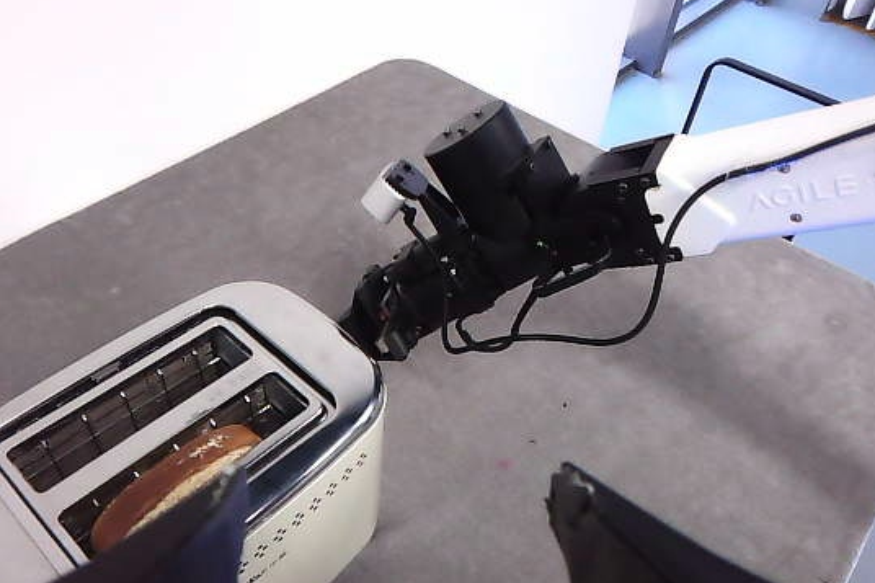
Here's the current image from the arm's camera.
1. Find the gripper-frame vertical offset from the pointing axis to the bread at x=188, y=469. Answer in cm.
13.0 cm down
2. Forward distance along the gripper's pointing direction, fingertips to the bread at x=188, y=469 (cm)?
23.0 cm
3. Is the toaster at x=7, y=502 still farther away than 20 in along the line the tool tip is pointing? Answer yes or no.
No
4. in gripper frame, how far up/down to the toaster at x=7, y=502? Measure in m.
0.140 m down
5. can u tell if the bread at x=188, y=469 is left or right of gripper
Left
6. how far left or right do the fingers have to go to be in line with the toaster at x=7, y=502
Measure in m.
0.203 m to the left
